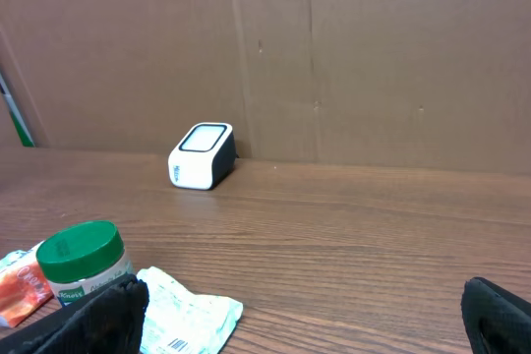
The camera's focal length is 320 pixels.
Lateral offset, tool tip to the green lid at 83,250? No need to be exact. Roughly 8 inches to the left.
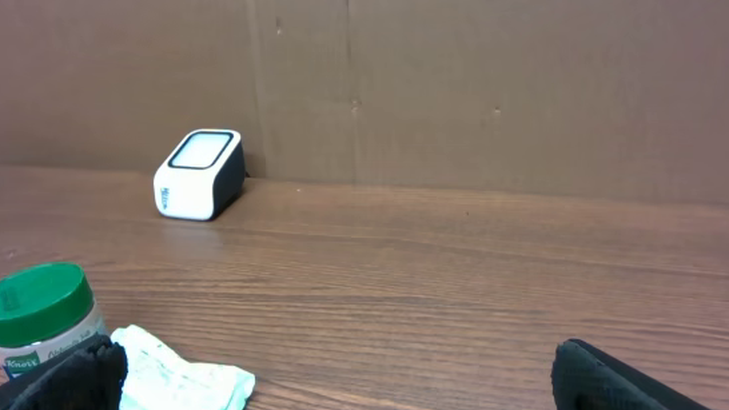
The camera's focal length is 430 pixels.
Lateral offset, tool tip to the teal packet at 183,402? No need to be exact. Roughly 4 inches to the left.
